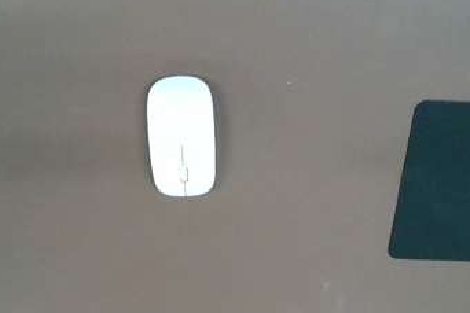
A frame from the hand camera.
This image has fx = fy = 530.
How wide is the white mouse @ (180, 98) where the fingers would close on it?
5.7cm

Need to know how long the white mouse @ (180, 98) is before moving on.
11.1cm

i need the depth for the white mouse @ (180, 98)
45.7cm

